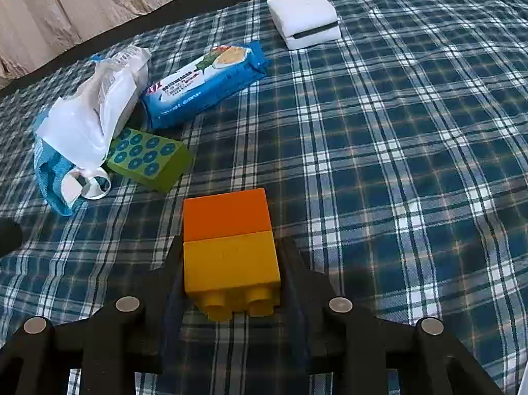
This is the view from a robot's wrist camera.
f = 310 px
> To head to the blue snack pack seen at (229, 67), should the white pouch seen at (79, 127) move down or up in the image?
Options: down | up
up
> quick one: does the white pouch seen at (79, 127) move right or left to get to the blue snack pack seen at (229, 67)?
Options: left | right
right
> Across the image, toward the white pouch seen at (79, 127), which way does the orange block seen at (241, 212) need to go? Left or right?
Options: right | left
left
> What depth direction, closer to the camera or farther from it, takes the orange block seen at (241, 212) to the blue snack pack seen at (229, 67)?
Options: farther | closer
farther
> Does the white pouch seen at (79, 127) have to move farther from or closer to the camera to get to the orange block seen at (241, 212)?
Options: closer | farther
closer
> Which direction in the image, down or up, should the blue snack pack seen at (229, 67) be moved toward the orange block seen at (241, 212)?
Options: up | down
down
